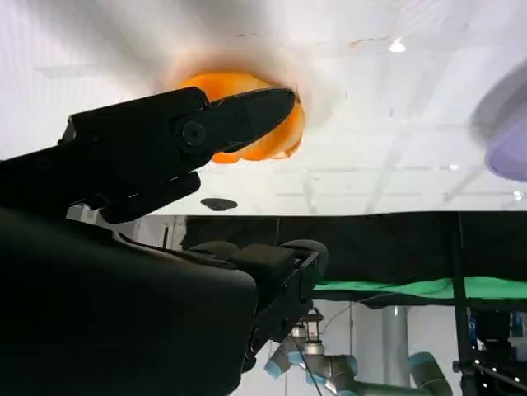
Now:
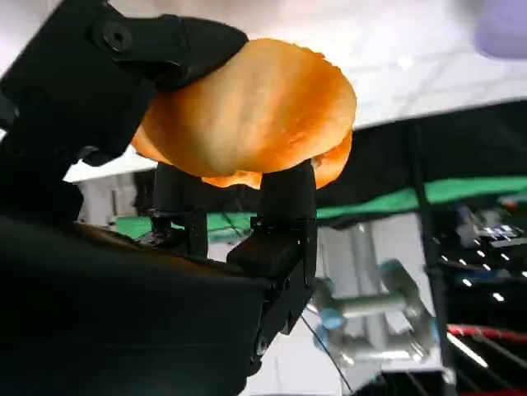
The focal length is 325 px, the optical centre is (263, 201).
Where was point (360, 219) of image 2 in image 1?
[395, 303]
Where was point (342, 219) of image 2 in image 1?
[375, 296]
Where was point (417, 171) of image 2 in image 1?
[457, 261]
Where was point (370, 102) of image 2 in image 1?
[408, 193]
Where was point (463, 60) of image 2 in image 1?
[489, 173]
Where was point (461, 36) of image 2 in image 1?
[484, 156]
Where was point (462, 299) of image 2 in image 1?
out of view
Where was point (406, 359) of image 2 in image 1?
out of view
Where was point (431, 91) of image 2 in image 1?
[464, 192]
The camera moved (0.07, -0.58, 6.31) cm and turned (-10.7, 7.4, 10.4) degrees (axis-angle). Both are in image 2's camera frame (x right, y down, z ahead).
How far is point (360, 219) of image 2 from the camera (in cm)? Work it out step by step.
Same point in image 1: (395, 303)
Lens distortion: small
With the camera's turn undone = (395, 303) rotated by (10.7, -7.4, -10.4) degrees = (355, 217)
Parallax in x = 355 - 360 = -5 px, too small to triangulate
Depth ~ 118.2 cm
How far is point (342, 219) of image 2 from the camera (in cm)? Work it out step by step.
Same point in image 1: (375, 296)
Lens distortion: small
With the camera's turn undone = (375, 296) rotated by (10.7, -7.4, -10.4) degrees = (336, 214)
Parallax in x = 336 - 342 = -6 px, too small to triangulate
Depth ~ 112.2 cm
